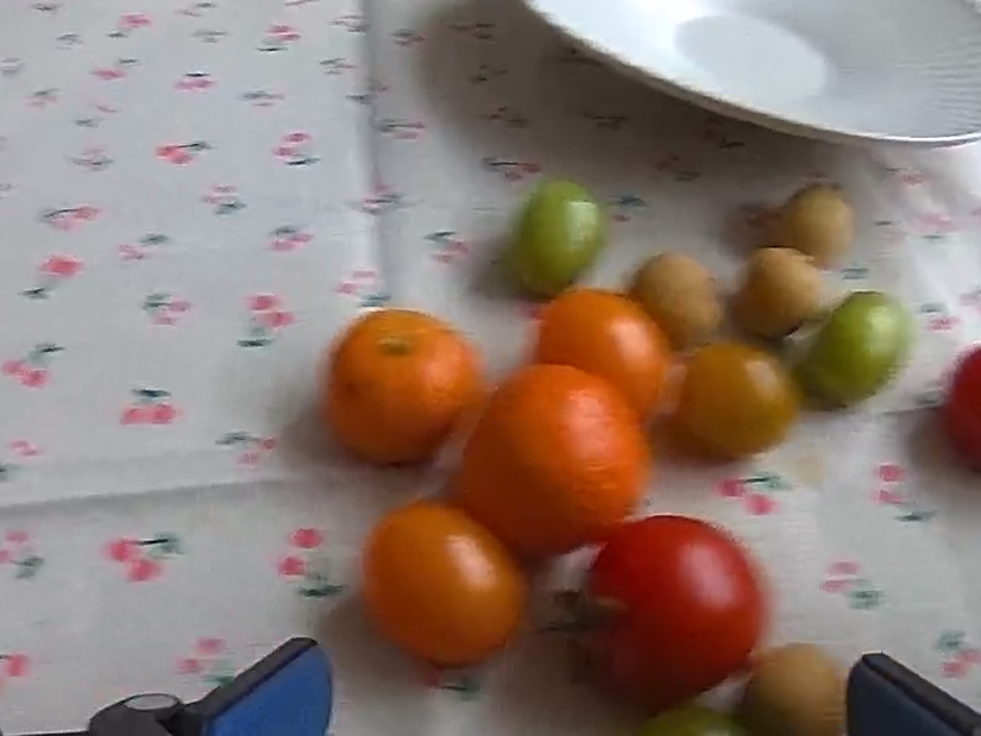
- Width across the red tomato, please. I need it in centimeters.
- 3.5 cm
- If you stretched a string from the white ribbed plate at pixel (759, 10) straight to the brown fruit at pixel (794, 717), how long would it be, in centimeters?
- 30.9 cm
- How far off is the red tomato from whoever took this picture, in centimeters?
- 17.2 cm
